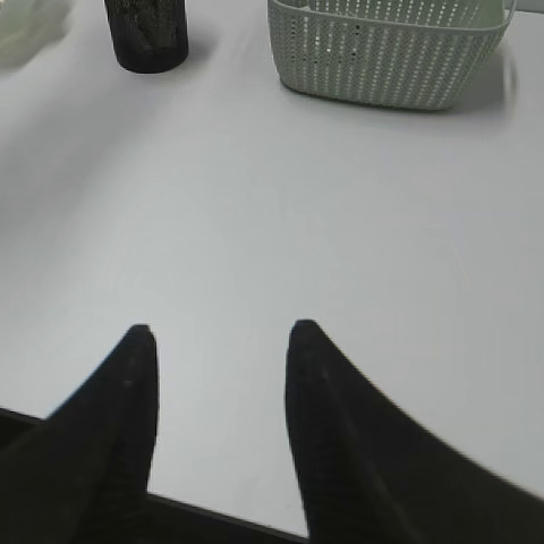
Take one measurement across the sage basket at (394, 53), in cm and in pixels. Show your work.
True span ≈ 17.9 cm
Edges: (273, 54), (490, 54)
Span in pixels = 490 − 273 = 217 px
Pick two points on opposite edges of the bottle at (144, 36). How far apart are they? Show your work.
True span ≈ 7.2 cm
Edges: (112, 36), (187, 36)
Span in pixels = 187 − 112 = 75 px
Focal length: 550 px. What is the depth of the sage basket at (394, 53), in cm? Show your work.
Depth = focal length × true span / span in pixels = 550 × 17.9 / 217 = 45.4 cm
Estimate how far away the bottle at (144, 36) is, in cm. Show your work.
Depth = focal length × true span / span in pixels = 550 × 7.2 / 75 = 52.8 cm
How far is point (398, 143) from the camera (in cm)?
48.3
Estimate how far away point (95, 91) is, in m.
0.536
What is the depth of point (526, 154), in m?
0.470
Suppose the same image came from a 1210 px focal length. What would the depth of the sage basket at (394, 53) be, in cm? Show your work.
Depth = focal length × true span / span in pixels = 1210 × 17.9 / 217 = 99.8 cm
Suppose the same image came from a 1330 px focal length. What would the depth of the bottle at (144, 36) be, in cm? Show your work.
Depth = focal length × true span / span in pixels = 1330 × 7.2 / 75 = 127.7 cm
